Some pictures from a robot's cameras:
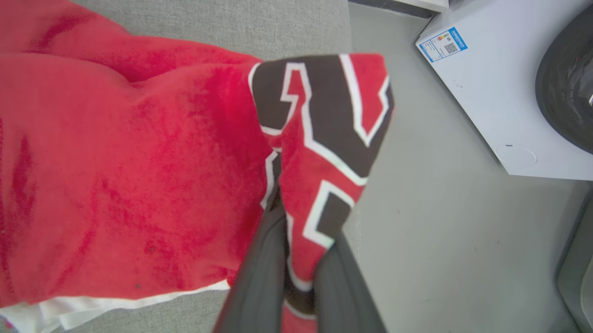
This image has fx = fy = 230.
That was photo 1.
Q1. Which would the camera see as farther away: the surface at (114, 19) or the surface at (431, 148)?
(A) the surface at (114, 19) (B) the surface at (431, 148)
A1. (B) the surface at (431, 148)

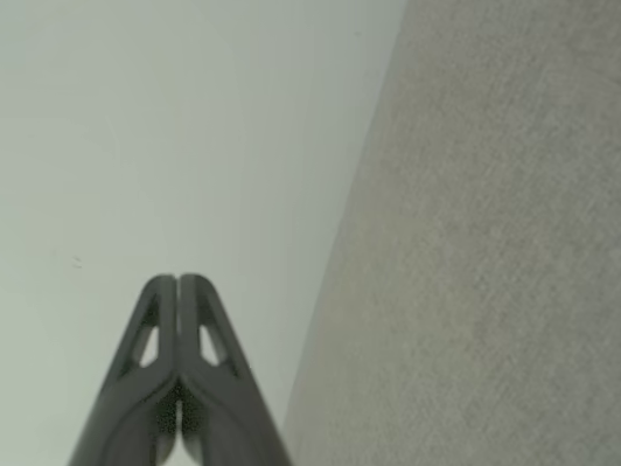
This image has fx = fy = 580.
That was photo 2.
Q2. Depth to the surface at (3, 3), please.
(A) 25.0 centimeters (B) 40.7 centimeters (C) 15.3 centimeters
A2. (B) 40.7 centimeters

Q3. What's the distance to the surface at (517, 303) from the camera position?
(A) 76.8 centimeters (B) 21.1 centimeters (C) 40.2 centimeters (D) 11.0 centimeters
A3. (B) 21.1 centimeters

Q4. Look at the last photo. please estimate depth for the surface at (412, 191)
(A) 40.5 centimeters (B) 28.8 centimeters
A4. (B) 28.8 centimeters

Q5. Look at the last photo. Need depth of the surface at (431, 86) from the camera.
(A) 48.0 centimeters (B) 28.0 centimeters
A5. (B) 28.0 centimeters

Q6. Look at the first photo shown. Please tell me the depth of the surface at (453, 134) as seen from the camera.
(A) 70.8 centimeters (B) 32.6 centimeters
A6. (A) 70.8 centimeters

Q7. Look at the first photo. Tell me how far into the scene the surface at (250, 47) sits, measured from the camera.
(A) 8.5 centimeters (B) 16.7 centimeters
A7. (B) 16.7 centimeters

